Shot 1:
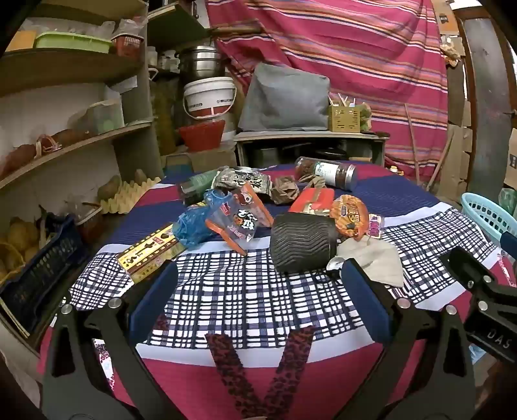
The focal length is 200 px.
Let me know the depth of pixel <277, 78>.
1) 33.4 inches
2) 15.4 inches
1
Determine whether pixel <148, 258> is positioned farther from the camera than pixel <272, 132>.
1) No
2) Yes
1
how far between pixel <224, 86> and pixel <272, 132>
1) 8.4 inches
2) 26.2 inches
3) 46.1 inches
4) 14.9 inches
4
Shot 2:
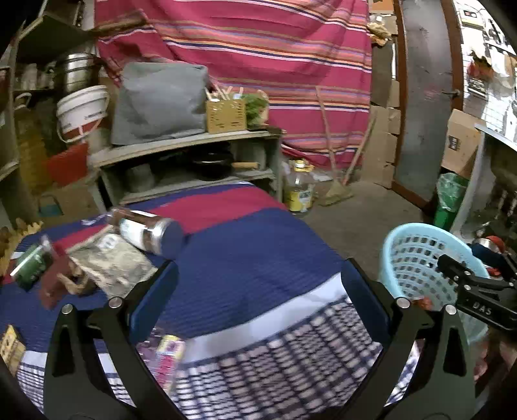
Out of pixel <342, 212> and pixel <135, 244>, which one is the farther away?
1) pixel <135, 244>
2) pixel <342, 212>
2
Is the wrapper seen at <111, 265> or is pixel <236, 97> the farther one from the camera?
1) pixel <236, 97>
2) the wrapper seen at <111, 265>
1
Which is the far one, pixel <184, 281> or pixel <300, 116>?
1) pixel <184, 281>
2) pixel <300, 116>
2
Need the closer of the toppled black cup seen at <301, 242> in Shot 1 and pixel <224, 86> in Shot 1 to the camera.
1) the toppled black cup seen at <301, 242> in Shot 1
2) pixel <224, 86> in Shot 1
1
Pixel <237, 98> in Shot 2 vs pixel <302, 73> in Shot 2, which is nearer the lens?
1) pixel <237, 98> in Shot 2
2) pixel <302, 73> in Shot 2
1
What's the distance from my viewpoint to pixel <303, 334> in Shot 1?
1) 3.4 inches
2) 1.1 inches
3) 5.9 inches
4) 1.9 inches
3
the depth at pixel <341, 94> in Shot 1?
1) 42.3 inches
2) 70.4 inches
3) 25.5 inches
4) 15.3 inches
1
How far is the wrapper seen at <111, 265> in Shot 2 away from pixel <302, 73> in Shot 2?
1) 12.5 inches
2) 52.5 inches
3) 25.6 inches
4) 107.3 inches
2
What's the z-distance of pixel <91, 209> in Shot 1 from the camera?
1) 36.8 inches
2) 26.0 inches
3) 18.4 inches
3
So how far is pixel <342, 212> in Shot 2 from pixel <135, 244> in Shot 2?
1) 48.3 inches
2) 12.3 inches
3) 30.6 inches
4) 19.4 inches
1
